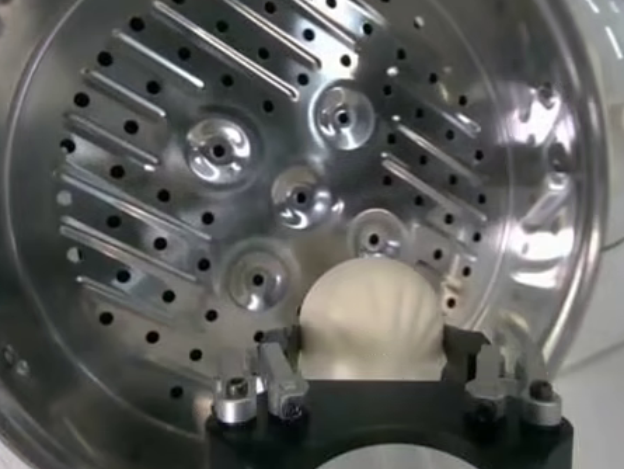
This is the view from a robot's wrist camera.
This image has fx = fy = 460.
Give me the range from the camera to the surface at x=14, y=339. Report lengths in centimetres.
20.4 cm

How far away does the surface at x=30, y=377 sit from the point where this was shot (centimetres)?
20.0 cm

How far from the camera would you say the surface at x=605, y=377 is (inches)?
18.3 in

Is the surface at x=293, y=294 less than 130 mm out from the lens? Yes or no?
no

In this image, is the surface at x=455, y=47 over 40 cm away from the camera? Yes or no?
no

